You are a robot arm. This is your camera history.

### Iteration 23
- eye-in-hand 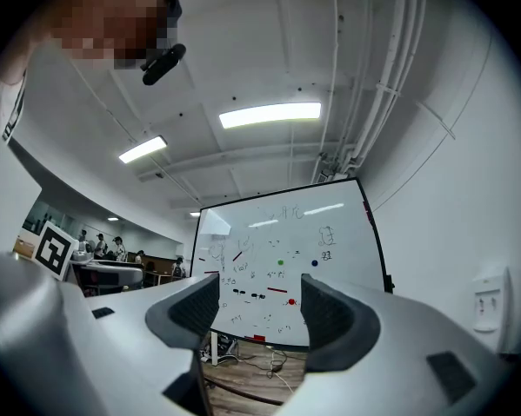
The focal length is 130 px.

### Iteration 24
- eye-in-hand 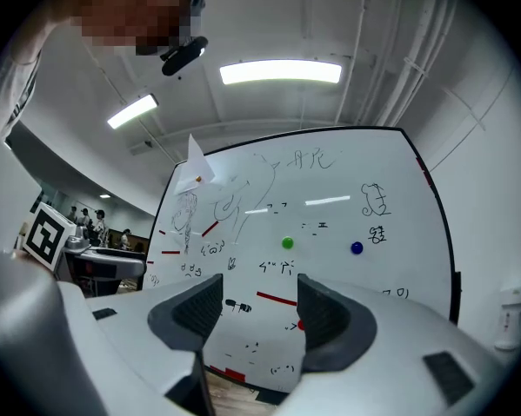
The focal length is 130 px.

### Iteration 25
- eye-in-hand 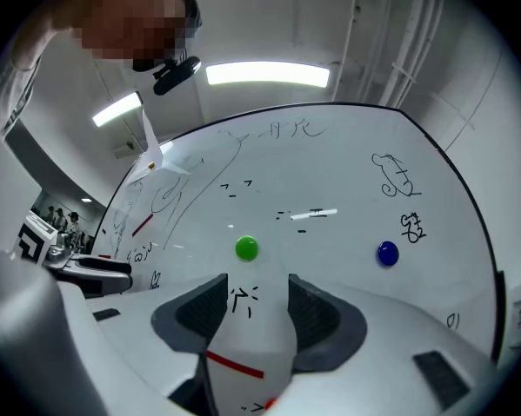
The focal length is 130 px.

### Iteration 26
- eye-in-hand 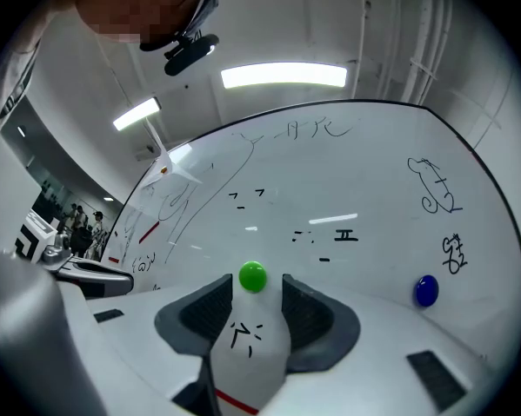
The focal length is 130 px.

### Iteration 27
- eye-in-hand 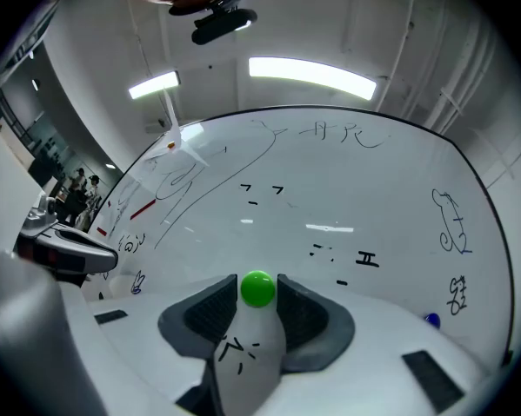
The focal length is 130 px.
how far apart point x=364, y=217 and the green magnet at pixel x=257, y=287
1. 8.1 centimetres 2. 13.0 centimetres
2
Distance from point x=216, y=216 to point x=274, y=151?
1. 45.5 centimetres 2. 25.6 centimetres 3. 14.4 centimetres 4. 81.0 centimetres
3
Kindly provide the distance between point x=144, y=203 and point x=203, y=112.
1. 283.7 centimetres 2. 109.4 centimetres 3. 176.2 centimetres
1
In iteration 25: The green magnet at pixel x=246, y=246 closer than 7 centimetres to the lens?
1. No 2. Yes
1
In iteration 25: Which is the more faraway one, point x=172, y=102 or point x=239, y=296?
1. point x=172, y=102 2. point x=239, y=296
1
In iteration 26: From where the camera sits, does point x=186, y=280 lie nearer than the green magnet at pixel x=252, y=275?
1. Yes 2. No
2
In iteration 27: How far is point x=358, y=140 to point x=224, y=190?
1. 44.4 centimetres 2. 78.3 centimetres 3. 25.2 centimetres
3
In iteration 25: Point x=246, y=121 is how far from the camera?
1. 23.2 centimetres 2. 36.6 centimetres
2
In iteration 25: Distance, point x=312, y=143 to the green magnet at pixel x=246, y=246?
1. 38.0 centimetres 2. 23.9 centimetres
2
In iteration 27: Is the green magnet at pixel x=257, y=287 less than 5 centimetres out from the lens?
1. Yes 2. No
2
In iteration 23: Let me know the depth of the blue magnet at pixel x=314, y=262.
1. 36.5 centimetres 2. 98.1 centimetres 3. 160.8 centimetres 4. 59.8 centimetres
4
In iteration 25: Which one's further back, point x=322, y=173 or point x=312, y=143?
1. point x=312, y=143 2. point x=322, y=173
1
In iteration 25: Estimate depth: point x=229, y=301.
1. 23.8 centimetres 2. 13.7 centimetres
2
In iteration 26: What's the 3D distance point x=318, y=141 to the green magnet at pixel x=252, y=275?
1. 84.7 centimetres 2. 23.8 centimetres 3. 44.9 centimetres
2
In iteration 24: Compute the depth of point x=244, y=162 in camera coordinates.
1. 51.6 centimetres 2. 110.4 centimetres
1
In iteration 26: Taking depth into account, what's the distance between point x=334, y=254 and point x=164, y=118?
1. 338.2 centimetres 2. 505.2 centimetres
1
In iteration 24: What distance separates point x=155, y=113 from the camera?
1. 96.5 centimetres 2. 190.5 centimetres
2
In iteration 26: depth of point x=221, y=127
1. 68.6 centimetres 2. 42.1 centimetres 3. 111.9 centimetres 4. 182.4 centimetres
2
